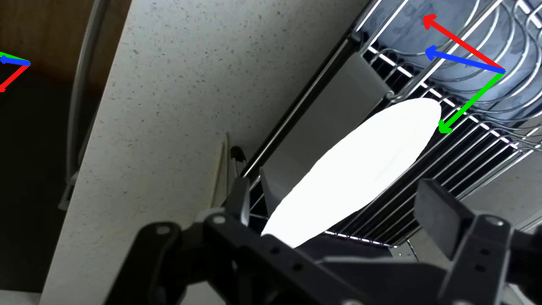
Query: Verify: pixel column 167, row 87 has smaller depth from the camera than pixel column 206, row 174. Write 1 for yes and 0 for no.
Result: 1
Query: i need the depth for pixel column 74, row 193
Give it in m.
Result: 0.429 m
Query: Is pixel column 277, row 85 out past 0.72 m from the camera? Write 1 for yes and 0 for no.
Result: 0
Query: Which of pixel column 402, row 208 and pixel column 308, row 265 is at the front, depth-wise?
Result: pixel column 308, row 265
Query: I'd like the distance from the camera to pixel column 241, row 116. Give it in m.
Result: 0.392 m
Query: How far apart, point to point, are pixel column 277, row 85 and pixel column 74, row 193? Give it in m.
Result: 0.316 m
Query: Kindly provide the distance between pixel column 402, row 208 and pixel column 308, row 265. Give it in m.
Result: 0.396 m
